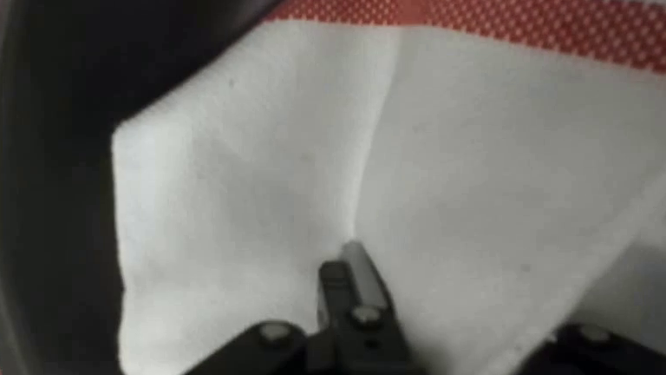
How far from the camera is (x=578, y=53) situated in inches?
5.51

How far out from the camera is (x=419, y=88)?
0.15 meters

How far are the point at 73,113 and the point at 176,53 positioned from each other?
0.03 m

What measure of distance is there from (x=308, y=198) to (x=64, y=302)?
67 mm

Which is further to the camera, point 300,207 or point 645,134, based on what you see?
point 300,207

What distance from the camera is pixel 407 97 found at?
155 millimetres

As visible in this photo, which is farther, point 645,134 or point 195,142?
point 195,142

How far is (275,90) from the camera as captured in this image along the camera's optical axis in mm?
162

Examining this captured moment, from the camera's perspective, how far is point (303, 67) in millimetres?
162

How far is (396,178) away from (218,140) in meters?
0.05

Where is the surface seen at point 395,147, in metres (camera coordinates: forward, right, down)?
(0.154, 0.014, -0.010)

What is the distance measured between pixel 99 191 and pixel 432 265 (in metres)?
0.09

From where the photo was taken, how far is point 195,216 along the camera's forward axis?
16.2 cm

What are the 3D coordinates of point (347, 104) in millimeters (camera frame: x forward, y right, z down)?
(162, 3, -21)

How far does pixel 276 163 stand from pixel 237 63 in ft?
0.09

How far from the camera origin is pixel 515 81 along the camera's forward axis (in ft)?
0.47

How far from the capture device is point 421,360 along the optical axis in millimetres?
123

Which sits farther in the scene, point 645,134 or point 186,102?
point 186,102

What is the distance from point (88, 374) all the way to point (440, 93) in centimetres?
11.4

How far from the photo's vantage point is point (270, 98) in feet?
0.53

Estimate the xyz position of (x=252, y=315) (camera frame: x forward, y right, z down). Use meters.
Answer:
(0.163, -0.021, 0.033)
